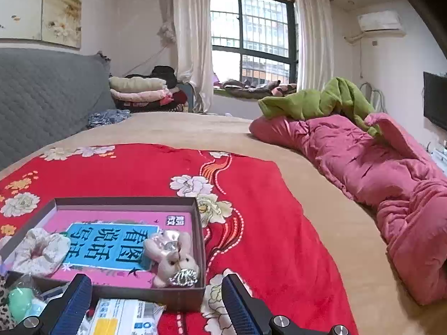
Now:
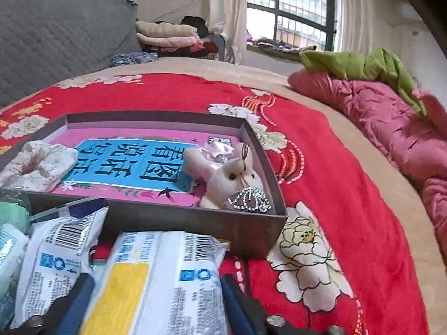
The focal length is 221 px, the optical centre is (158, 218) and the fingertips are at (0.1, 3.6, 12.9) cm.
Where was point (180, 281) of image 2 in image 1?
[134, 328]
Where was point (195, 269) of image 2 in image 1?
[142, 322]
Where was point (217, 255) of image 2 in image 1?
[156, 314]
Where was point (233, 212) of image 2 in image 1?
[169, 289]
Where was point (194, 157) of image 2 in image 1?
[150, 247]
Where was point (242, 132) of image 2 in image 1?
[193, 209]
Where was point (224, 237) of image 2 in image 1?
[163, 302]
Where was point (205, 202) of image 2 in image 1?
[156, 279]
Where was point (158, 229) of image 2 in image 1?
[123, 298]
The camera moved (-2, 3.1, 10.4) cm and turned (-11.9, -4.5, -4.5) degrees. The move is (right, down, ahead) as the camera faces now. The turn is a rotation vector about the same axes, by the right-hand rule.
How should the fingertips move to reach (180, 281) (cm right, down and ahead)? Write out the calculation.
Match in image 1: (134, 328)
Lens distortion: too large to triangulate
Depth by eye ≈ 10.4 cm
Right of the camera = (x - centre x) × depth / focal length = (180 - 158) × 10.4 / 221 = 1.0 cm
Down from the camera = (y - centre y) × depth / focal length = (281 - 218) × 10.4 / 221 = 3.0 cm
Offset = (right, down, depth) - fingertips = (1.0, 3.0, 10.4) - (0.1, 3.6, 12.9) = (0.9, -0.6, -2.5) cm
Between the fingers? maybe
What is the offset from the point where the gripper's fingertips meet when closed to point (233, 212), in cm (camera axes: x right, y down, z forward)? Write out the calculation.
Match in image 1: (169, 289)
Lens distortion: small
With the camera's turn undone = (169, 289) rotated by (11.9, 4.5, 4.5) degrees = (182, 242)
Disparity in x = 182 - 233 = -51 px
Pixels from centre = 182 - 158 = 24 px
Depth = (focal length × move right - pixels from centre × move ahead) / disparity = (221 × (-2) - 24 × 10.4) / (-51) = (-442 - 249.6) / (-51) = -691.6 / (-51) = 13.6 cm
Right of the camera ≈ 4.8 cm
Down from the camera ≈ -0.4 cm
Offset = (right, down, depth) - fingertips = (4.8, -0.4, 13.6) - (0.1, 3.6, 12.9) = (4.7, -4.0, 0.7) cm
Between the fingers? no
